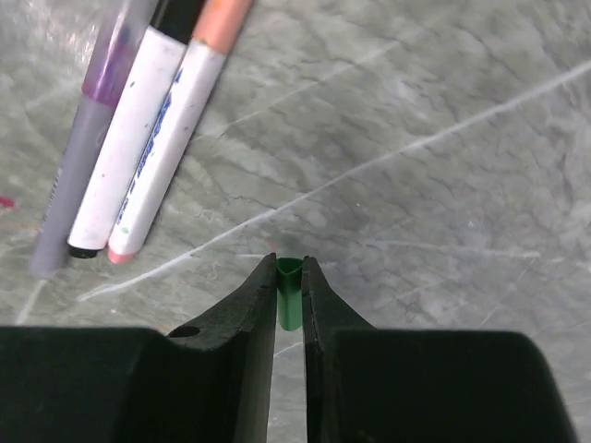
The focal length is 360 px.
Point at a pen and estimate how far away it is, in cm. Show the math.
Location: (223, 17)
Endpoints: (158, 120), (190, 134)
Span in pixels = sqrt((190 - 158)^2 + (134 - 120)^2) = 35 px
Real span ≈ 1.2 cm
Depth = focal length * real span / span in pixels = 360 * 1.2 / 35 = 12.3 cm
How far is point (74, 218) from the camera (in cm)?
13.8
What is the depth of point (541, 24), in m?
0.134
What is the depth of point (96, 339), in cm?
3.4
